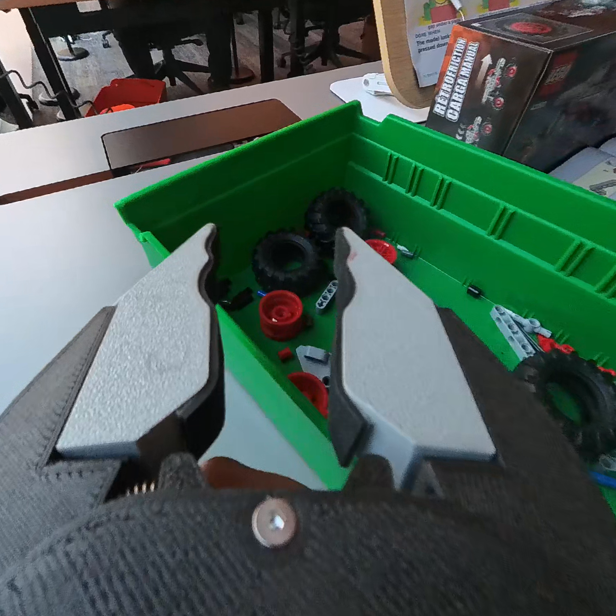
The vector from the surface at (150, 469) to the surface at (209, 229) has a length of seventy-seven millimetres.
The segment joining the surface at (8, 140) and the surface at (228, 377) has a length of four hundred fifty-eight millimetres.
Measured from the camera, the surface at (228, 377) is two hundred fifty millimetres away.
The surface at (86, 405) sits sixty-nine millimetres from the camera.
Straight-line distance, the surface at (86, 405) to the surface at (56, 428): six millimetres.
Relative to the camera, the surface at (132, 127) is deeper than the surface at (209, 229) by three hundred thirty-three millimetres.
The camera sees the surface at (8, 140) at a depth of four hundred twenty-four millimetres.
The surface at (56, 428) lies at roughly sixty-five millimetres from the camera.
